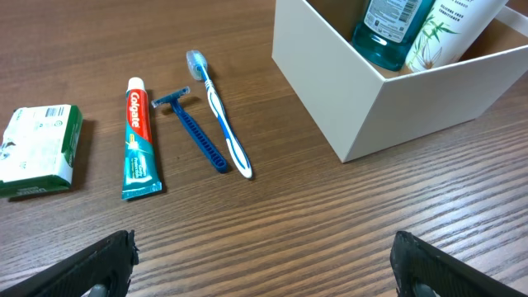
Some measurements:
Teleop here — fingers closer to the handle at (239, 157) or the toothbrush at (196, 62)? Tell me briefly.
That's the handle.
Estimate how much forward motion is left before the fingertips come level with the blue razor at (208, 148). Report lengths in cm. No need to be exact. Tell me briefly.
16 cm.
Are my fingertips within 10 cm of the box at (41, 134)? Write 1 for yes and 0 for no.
0
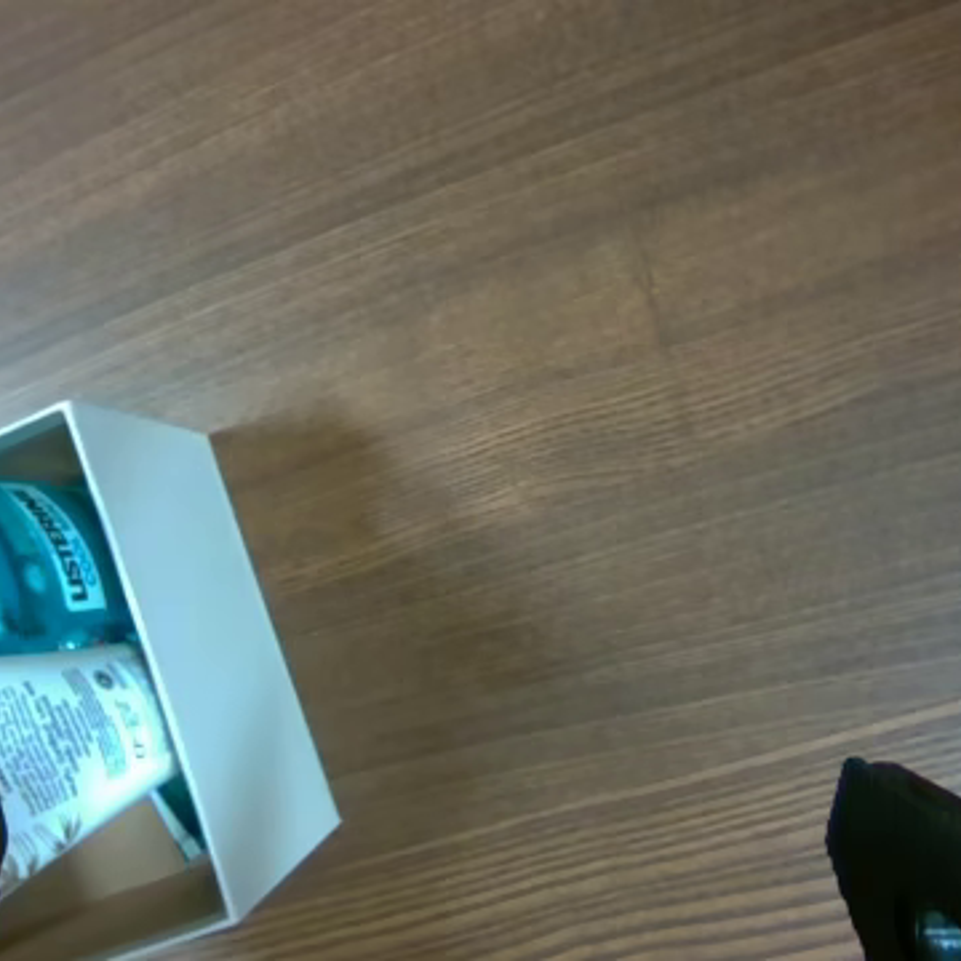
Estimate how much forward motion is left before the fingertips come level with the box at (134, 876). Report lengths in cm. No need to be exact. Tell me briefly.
21 cm.
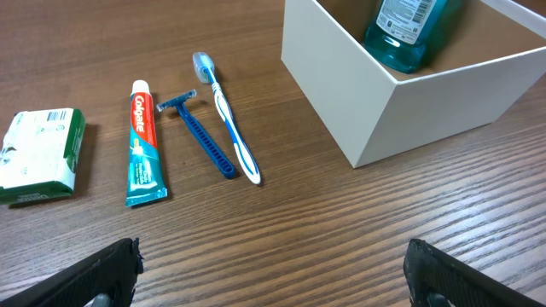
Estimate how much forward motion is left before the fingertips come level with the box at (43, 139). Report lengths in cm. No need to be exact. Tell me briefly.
15 cm.
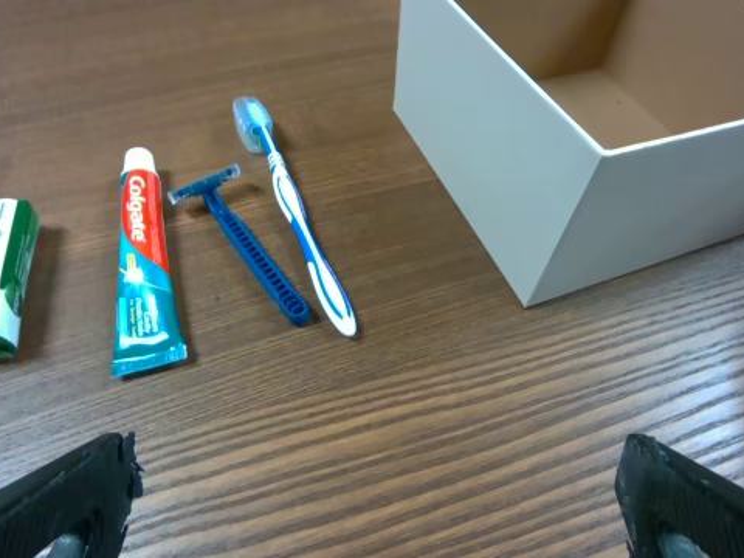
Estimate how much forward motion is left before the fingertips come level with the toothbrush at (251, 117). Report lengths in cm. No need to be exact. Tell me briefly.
26 cm.
